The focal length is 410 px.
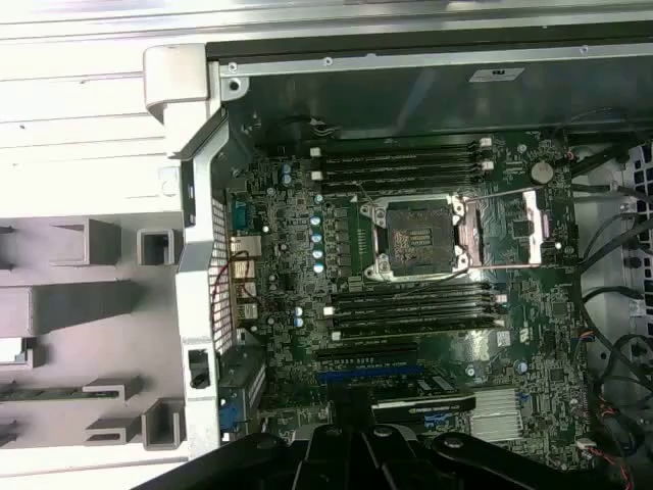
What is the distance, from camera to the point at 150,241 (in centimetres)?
34.1

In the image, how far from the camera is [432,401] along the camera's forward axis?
0.936 feet

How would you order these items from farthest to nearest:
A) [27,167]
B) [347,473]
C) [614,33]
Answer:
[27,167] → [614,33] → [347,473]

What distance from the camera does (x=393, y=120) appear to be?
1.067 feet

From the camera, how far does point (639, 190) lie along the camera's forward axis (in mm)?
369

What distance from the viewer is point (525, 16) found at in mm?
392

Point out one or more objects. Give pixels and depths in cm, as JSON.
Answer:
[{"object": "case wall", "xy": [199, 307], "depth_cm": 20.5}]

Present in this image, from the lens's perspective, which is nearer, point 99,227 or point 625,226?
point 99,227

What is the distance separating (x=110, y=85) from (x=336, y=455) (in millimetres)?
403

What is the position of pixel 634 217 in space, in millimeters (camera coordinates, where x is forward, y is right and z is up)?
(373, 289, 31)

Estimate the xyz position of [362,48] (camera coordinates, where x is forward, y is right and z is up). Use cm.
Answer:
(21.2, 2.0, 10.7)

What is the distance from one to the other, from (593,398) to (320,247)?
0.904 ft

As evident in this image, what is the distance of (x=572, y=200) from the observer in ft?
1.198

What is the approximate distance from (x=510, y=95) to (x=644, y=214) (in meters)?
0.191

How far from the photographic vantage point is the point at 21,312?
0.742 ft

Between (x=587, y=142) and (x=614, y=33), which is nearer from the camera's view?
(x=614, y=33)

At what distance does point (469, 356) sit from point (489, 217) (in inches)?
4.93

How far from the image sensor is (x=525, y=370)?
0.352 meters
